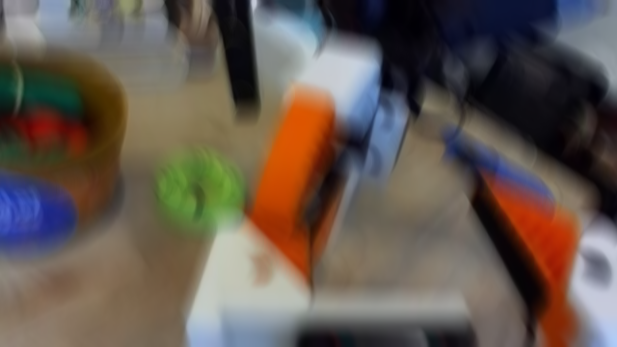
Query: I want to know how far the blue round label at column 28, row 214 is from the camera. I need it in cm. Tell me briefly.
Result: It's 23 centimetres away.
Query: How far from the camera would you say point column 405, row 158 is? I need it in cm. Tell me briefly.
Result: About 59 centimetres.
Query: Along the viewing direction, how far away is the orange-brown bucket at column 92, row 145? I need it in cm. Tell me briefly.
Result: About 23 centimetres from the camera.
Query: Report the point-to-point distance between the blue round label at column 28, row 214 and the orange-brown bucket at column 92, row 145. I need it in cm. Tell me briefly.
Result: Approximately 6 centimetres.
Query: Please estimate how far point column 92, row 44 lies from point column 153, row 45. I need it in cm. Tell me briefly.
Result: Approximately 8 centimetres.
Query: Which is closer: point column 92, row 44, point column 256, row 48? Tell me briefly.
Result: Point column 256, row 48 is nearer the lens.
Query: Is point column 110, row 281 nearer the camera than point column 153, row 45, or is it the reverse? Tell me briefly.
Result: Point column 110, row 281 is closest.
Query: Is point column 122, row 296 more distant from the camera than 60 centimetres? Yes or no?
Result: No
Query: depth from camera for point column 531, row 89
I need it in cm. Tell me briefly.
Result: Approximately 154 centimetres.
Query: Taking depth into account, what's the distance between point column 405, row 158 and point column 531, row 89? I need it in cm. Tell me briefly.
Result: It comes to 131 centimetres.
